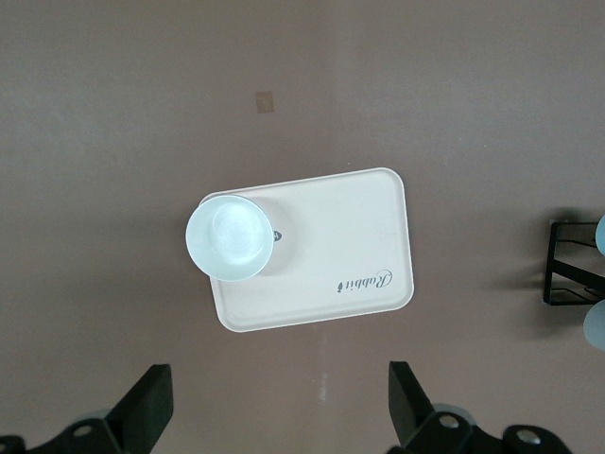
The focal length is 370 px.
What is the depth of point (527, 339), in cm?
59.0
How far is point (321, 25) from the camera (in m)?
0.51
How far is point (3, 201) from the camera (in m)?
0.55
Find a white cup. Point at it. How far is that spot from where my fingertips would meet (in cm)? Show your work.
Where the fingertips would meet: pixel (282, 369), depth ≈ 16.4 cm
White cup: pixel (230, 240), depth ≈ 54.0 cm
Ahead = object depth − fingertip depth = 54.0 − 16.4 = 37.6 cm
Right of the fingertips ≈ -10.0 cm
Down from the fingertips ≈ -4.8 cm
Straight-line distance = √(ahead² + right² + down²) = √(37.6² + (-10.0)² + (-4.8)²) = 39.2 cm
